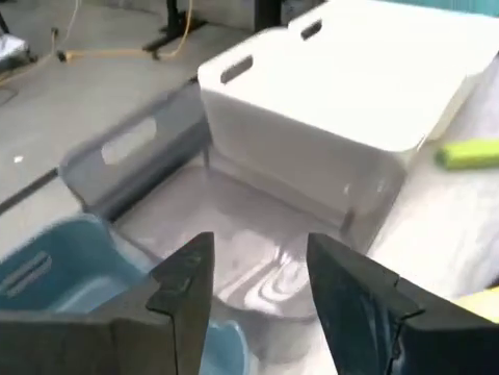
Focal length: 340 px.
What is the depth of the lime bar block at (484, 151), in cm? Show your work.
Real size ≈ 2.7 cm
Edge pixels: (484, 139), (486, 167)
Size in pixels = √((486 − 484)² + (167 − 139)²) = 28 px
Distance = focal length × real size ÷ size in pixels = 340 × 2.7 ÷ 28 = 32.8 cm
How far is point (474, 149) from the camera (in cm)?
31.1
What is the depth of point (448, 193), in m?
0.295
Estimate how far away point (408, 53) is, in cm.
40.5
